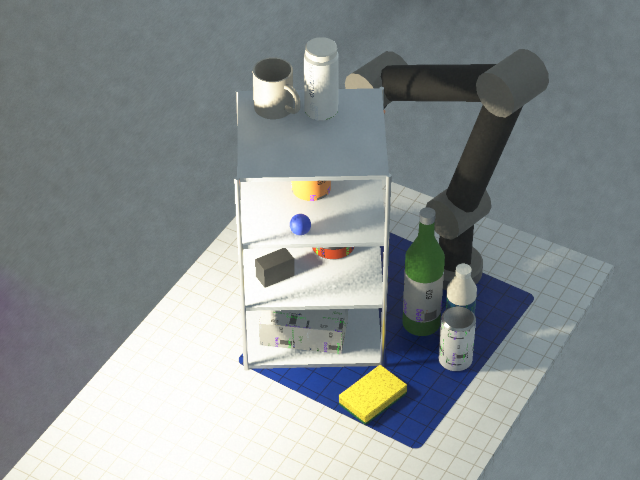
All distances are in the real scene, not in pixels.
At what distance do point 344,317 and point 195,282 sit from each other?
1.167 ft

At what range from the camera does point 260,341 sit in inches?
133.14

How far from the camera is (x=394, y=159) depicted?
16.812 feet

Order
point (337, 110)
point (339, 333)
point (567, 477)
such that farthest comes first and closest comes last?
point (567, 477), point (339, 333), point (337, 110)

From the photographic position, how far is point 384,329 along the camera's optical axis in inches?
129.31

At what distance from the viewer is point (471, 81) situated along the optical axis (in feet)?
10.269

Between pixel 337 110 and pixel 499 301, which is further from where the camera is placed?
pixel 499 301

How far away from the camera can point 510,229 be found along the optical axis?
3.641 metres

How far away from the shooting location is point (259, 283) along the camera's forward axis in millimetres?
3284

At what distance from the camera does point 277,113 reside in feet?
10.222

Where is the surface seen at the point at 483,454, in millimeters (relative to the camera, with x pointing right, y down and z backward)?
(305, 400, -3206)

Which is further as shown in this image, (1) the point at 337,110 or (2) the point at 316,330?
(2) the point at 316,330

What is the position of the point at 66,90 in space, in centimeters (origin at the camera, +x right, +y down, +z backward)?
(-79.1, -46.6, -536.0)

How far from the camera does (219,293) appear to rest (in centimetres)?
350.8

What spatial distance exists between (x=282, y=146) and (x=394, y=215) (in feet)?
2.146

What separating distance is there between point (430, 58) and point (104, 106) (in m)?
1.044

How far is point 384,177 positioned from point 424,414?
1.702 ft
